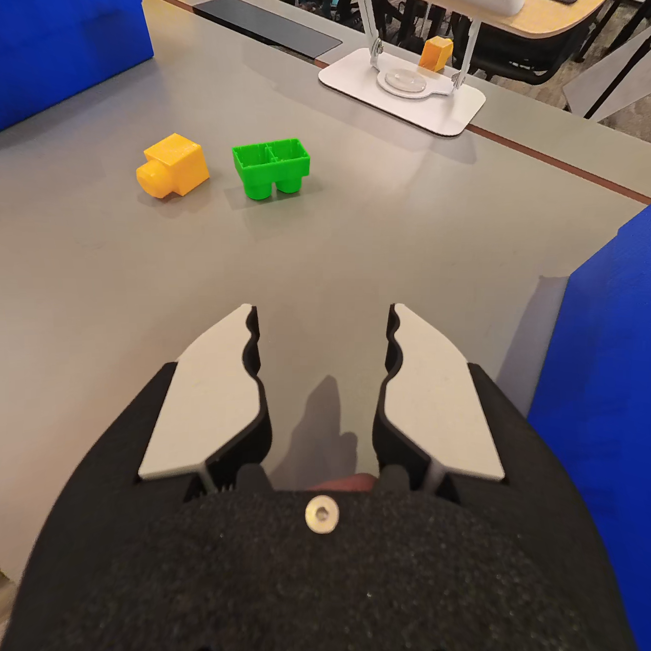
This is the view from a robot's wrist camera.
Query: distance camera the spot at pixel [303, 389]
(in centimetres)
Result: 19.1 centimetres
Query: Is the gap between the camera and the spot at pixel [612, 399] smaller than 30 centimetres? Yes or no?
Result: yes
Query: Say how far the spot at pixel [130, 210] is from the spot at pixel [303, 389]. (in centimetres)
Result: 22.9 centimetres
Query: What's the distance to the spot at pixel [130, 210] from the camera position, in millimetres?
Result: 249 millimetres
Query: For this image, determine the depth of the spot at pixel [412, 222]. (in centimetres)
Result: 28.1 centimetres
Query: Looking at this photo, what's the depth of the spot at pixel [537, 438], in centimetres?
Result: 6.7 centimetres
